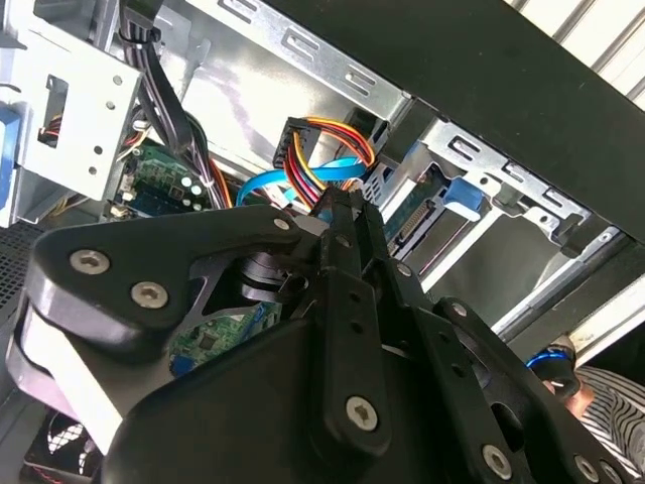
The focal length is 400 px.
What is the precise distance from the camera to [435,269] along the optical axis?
19.8 cm

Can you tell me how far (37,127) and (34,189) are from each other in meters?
0.047

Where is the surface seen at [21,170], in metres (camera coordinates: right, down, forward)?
(-0.127, -0.029, 0.168)

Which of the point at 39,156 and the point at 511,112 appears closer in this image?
the point at 511,112

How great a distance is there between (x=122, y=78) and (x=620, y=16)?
32.4 cm

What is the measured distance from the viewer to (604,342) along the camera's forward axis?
0.450 m

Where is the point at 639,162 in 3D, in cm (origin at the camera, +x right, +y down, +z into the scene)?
(11.6, -2.8, 14.4)

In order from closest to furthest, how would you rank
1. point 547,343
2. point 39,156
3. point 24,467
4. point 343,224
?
point 343,224, point 39,156, point 547,343, point 24,467

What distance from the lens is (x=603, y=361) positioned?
757 mm

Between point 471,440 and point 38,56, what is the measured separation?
17.3cm

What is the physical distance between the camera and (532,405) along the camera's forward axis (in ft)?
0.301

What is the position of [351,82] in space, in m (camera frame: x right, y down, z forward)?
(0.010, -0.053, 0.135)

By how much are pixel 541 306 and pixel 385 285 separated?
11.1 centimetres

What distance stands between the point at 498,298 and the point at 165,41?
23.9 cm

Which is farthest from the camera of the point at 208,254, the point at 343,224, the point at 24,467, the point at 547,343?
the point at 24,467

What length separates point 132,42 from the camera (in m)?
0.159

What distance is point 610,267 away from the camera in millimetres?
171

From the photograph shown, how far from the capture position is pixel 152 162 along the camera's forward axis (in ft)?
1.037

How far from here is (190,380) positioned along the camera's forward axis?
0.209 ft

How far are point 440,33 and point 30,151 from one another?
0.159 m

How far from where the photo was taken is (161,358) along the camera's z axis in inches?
2.78

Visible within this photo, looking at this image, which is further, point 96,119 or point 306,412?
point 96,119

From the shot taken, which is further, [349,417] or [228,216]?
[228,216]
